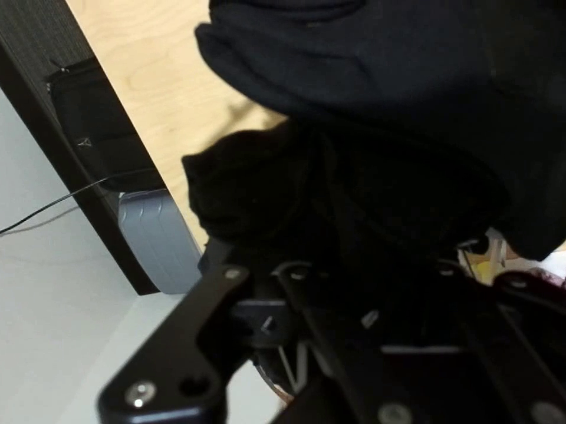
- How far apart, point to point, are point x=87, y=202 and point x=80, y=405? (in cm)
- 58.6 centimetres
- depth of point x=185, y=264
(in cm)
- 123.0 centimetres
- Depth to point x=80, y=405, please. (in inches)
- 45.1 inches
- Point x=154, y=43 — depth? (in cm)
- 38.6 centimetres
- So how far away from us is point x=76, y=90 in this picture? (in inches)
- 40.8 inches
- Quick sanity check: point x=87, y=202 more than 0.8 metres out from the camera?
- Yes
